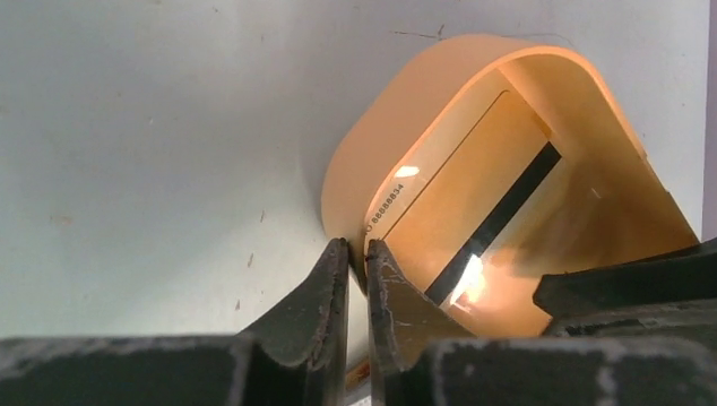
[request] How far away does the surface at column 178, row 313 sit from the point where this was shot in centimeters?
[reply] approximately 15cm
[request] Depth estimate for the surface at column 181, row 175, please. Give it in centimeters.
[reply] approximately 15cm
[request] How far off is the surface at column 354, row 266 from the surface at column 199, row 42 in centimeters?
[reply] approximately 8cm
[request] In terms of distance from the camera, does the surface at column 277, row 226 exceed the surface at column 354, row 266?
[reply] yes
